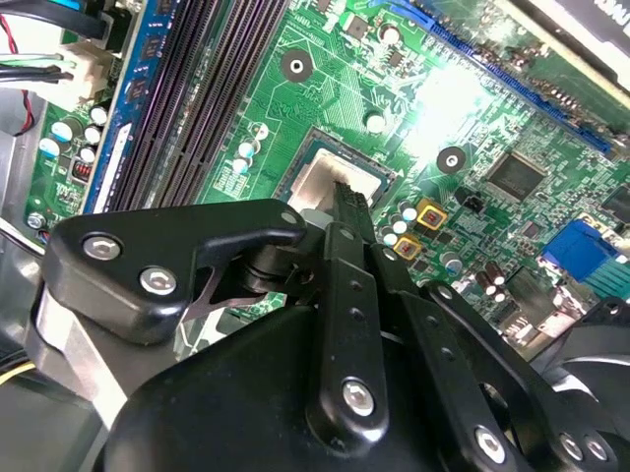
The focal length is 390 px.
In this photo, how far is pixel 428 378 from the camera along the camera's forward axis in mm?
79

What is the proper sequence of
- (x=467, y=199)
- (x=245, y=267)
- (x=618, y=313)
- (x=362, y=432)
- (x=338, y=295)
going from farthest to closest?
(x=467, y=199) → (x=618, y=313) → (x=245, y=267) → (x=338, y=295) → (x=362, y=432)

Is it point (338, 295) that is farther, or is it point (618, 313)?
point (618, 313)

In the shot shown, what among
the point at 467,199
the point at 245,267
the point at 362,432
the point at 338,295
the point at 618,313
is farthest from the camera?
the point at 467,199

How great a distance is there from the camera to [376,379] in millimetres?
69

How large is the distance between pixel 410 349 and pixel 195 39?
0.126m

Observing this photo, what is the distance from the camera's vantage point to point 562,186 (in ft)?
0.561

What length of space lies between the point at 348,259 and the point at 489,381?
0.170 feet

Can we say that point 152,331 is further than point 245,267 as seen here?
No

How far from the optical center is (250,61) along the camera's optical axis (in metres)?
0.146

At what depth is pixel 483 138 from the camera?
161 millimetres

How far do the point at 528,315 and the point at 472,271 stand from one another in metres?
0.031

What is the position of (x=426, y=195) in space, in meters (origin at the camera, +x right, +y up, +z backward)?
(0.050, 0.017, -0.174)

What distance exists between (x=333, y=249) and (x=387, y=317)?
0.075ft

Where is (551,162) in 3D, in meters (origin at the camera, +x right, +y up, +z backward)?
(0.102, 0.031, -0.166)

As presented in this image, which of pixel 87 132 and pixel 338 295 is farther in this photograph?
pixel 87 132

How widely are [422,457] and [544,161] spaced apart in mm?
146

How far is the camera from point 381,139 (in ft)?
0.531

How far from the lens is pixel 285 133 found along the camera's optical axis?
0.161 meters

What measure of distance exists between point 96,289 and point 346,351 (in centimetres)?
4.4

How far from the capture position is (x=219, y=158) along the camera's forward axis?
0.167 m

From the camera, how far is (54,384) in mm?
240

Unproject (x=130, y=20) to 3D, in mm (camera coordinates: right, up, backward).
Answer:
(-62, 73, -131)
